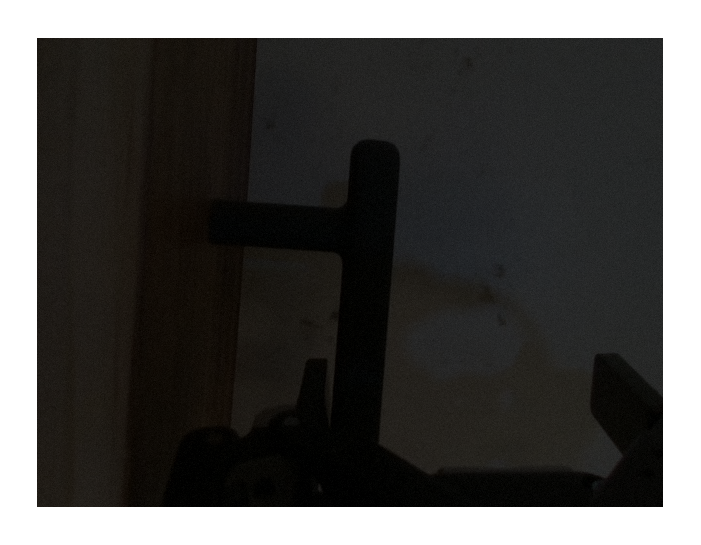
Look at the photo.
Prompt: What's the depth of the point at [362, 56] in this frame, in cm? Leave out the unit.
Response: 24.6

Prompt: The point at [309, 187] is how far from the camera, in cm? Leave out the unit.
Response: 24.6

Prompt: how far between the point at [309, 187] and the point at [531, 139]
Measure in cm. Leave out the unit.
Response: 9.3

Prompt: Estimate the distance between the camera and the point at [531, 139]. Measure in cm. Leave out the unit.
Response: 24.2

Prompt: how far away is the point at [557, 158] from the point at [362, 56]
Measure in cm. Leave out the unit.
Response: 9.0

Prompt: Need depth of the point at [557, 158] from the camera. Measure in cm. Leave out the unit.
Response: 24.2

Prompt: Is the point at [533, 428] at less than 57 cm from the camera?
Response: Yes.

